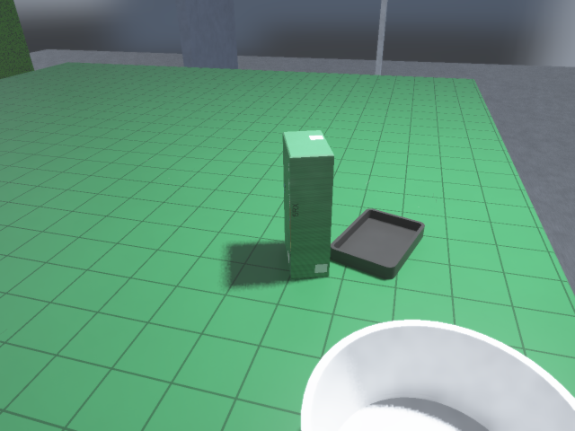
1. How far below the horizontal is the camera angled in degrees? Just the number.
30
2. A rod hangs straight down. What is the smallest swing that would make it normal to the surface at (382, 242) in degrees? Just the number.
0
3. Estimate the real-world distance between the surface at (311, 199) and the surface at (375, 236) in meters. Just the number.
0.10
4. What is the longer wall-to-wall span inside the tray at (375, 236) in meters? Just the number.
0.07
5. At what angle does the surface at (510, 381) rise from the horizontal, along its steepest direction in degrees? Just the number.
86
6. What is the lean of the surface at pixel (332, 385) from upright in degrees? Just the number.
6
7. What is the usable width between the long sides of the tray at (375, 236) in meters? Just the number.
0.05
